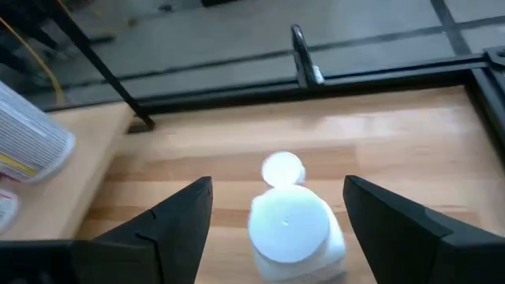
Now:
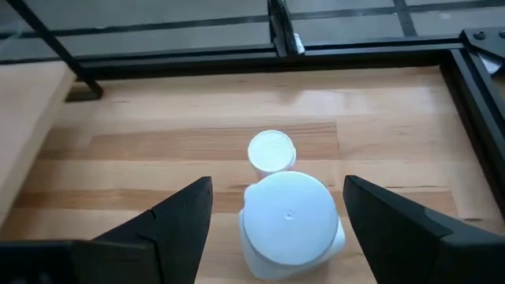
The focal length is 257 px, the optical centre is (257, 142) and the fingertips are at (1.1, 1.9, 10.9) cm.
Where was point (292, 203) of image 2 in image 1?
[289, 211]
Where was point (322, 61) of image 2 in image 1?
[344, 89]
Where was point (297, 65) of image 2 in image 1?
[321, 93]
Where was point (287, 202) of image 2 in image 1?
[285, 210]
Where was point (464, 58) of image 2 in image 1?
[487, 77]
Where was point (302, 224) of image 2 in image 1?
[296, 228]
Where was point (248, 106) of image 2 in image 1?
[273, 132]
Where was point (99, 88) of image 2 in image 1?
[152, 122]
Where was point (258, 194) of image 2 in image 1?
[261, 203]
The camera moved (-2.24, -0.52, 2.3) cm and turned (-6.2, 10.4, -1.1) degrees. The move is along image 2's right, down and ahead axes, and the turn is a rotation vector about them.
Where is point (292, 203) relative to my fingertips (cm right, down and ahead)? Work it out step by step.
Same point in image 1: (289, 211)
Lens distortion: small
Without the rotation = (289, 211) rotated by (6.2, -10.4, 1.1) degrees = (241, 182)
Shift in x = 241 - 292 = -51 px
Pixels from centre = 241 - 257 = -16 px
Depth = (focal length × move right - pixels from centre × move ahead) / shift = (257 × (-2.24) - (-16) × 2.3) / (-51) = (-575.68 - (-36.8)) / (-51) = -538.88 / (-51) = 10.6 cm
Right of the camera = (x - centre x) × depth / focal length = (292 - 257) × 10.6 / 257 = 1.4 cm
Down from the camera = (y - centre y) × depth / focal length = (203 - 142) × 10.6 / 257 = 2.5 cm
From the fingertips = (right, down, depth) - fingertips = (1.4, 2.5, 10.6) - (1.1, 1.9, 10.9) = (0.3, 0.6, -0.3) cm
Is that point where the fingertips would close? yes
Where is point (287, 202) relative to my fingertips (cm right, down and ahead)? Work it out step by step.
Same point in image 1: (285, 210)
Lens distortion: small
Without the rotation = (285, 210) rotated by (6.2, -10.4, 1.1) degrees = (237, 181)
Shift in x = 237 - 287 = -50 px
Pixels from centre = 237 - 257 = -20 px
Depth = (focal length × move right - pixels from centre × move ahead) / shift = (257 × (-2.24) - (-20) × 2.3) / (-50) = (-575.68 - (-46)) / (-50) = -529.68 / (-50) = 10.6 cm
Right of the camera = (x - centre x) × depth / focal length = (287 - 257) × 10.6 / 257 = 1.2 cm
Down from the camera = (y - centre y) × depth / focal length = (202 - 142) × 10.6 / 257 = 2.5 cm
From the fingertips = (right, down, depth) - fingertips = (1.2, 2.5, 10.6) - (1.1, 1.9, 10.9) = (0.1, 0.6, -0.3) cm
Is that point where the fingertips would close? yes
